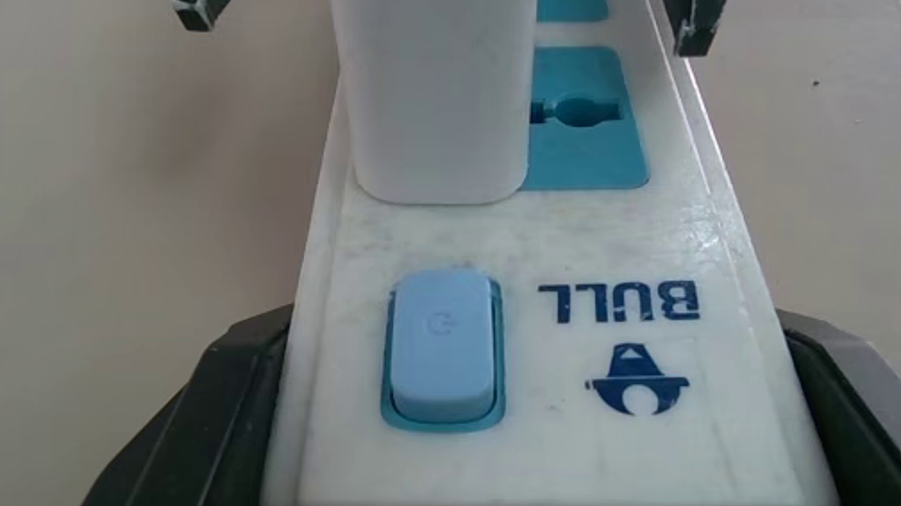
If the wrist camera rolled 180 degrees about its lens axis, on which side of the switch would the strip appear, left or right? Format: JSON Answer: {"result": "left"}
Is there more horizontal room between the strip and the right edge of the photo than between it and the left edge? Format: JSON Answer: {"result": "no"}
